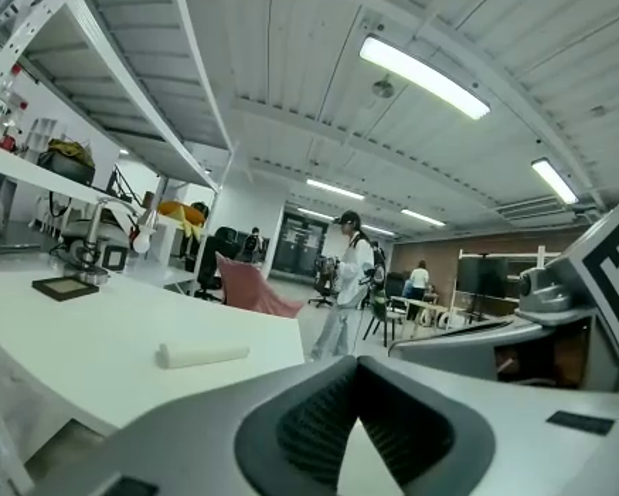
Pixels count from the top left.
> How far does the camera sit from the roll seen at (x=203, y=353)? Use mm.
~353 mm
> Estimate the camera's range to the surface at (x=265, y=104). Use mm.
~2558 mm
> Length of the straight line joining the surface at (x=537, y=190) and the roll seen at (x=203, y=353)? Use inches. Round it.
~167 in
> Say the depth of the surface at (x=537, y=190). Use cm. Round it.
~213 cm
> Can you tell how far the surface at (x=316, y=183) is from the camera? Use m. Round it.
~3.95 m
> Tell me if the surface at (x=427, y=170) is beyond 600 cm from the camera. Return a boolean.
false
